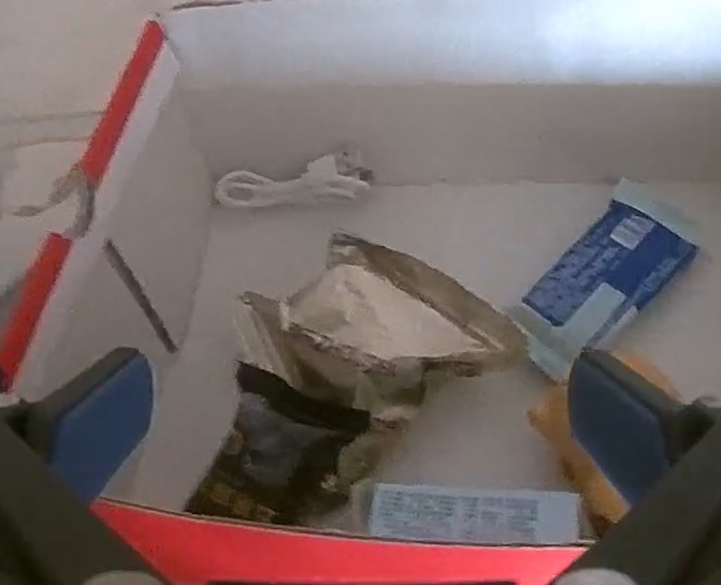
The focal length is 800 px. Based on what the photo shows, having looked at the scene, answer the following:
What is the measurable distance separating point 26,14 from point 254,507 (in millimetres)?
454

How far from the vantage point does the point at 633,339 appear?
0.321 metres

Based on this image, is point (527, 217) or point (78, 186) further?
point (527, 217)

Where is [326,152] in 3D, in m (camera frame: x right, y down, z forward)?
(-0.017, -0.066, 0.378)

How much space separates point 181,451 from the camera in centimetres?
32.3

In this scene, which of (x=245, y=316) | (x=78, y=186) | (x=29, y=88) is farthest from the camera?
(x=29, y=88)

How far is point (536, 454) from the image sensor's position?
29.8 cm

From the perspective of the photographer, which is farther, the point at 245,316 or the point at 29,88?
the point at 29,88

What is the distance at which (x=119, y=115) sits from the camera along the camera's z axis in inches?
11.68

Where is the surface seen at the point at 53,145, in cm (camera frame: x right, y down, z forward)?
(-18.7, -8.5, 45.4)

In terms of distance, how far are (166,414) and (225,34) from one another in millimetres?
165

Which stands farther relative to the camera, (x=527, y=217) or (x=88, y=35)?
(x=88, y=35)

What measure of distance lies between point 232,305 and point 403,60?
13.4 cm

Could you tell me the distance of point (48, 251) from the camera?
25.8cm

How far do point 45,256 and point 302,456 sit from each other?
4.38 inches

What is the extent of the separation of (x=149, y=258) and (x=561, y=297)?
0.560 feet

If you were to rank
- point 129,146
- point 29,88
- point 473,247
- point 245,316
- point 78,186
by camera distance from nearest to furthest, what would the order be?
point 78,186, point 129,146, point 245,316, point 473,247, point 29,88

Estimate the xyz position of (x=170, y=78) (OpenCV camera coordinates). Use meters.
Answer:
(-0.084, -0.092, 0.335)

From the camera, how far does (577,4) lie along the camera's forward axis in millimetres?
293

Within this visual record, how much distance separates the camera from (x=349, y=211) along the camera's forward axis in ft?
1.261

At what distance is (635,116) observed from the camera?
1.093 ft

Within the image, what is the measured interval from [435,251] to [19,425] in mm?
282

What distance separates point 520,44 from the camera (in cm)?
31.3
